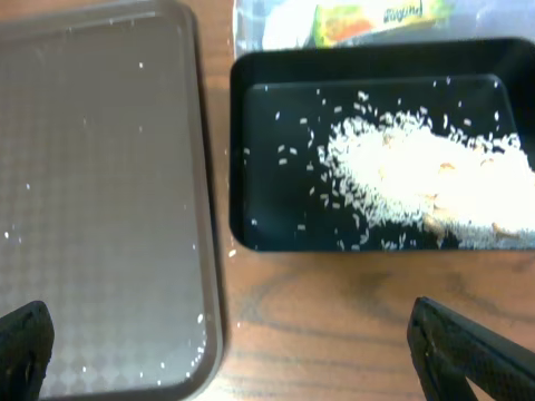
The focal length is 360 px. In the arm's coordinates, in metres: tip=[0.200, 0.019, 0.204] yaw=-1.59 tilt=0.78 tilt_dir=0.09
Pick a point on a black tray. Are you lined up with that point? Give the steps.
Black tray: pixel (492, 74)
Where the gripper would land if lowered straight down: (250, 329)
Error right in the picture: about 0.233 m
Error up in the picture: about 0.227 m
Picture right, in the arm's axes = (cos(yaw), sin(yaw)) = (cos(-1.59), sin(-1.59)) = (-0.019, -1.000)
Picture up, in the arm's axes = (-sin(yaw), cos(yaw)) = (1.000, -0.019)
Move = error right * picture right + error up * picture up = 0.233 * (-0.019, -1.000) + 0.227 * (1.000, -0.019) = (0.223, -0.237) m
Target = tip + move = (0.200, 0.019) + (0.223, -0.237) = (0.423, -0.218) m
Distance to move = sqrt(0.223^2 + (-0.237)^2) = 0.325 m
Lined up (within 0.02 m)? 0.325 >= 0.02, so no
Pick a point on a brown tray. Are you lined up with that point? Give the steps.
Brown tray: pixel (56, 213)
Where the gripper would land if lowered straight down: (250, 329)
Error right in the picture: about -0.182 m
Error up in the picture: about 0.103 m
Picture right, in the arm's axes = (cos(yaw), sin(yaw)) = (cos(-1.59), sin(-1.59)) = (-0.019, -1.000)
Picture up, in the arm's axes = (-sin(yaw), cos(yaw)) = (1.000, -0.019)
Move = error right * picture right + error up * picture up = -0.182 * (-0.019, -1.000) + 0.103 * (1.000, -0.019) = (0.106, 0.180) m
Target = tip + move = (0.200, 0.019) + (0.106, 0.180) = (0.306, 0.199) m
Distance to move = sqrt(0.106^2 + 0.180^2) = 0.209 m
Lined up (within 0.02 m)? 0.209 >= 0.02, so no
